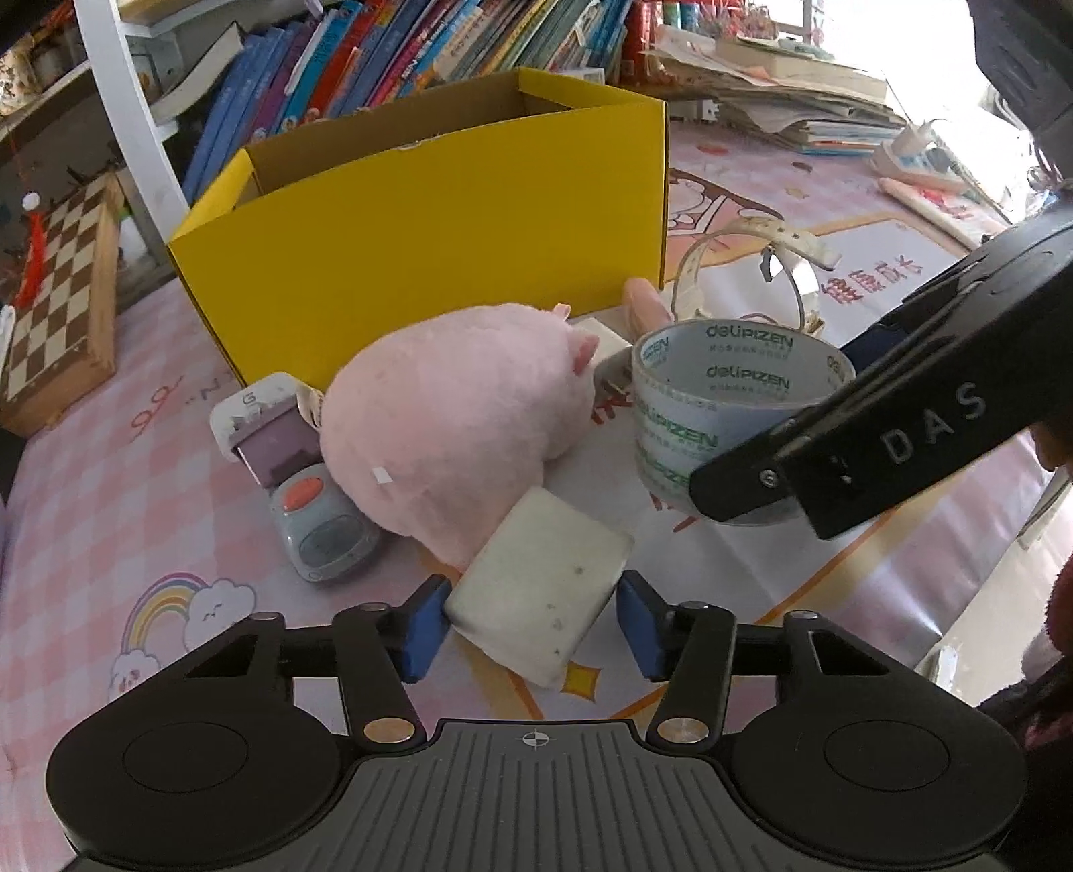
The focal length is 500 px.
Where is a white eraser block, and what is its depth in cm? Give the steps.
Pixel: (540, 593)
Edges: (493, 660), (579, 510)
Size in the image = √((579 - 493)² + (660 - 510)²) = 173 px
Real size ≈ 5.4 cm
Distance from the camera = focal length · real size / size in the image = 500 · 5.4 / 173 = 15.6 cm
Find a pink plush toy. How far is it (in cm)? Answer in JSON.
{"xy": [455, 416], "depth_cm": 14.8}
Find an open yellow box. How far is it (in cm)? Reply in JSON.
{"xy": [428, 221], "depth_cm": 20.1}
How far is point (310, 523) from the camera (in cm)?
16.4
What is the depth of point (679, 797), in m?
0.047
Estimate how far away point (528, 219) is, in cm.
21.8
